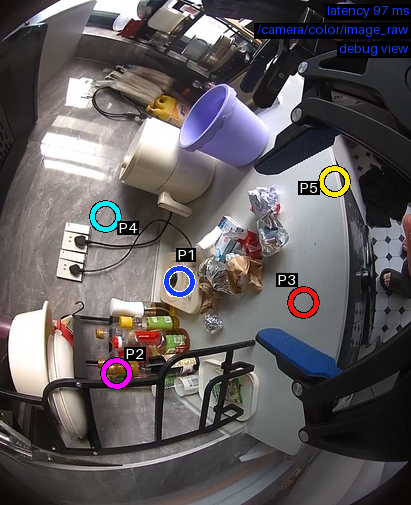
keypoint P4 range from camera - 58.8 cm
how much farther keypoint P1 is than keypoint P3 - 28.3 cm
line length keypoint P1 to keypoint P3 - 37.4 cm
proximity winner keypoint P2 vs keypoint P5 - keypoint P5
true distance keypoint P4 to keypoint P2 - 48.0 cm
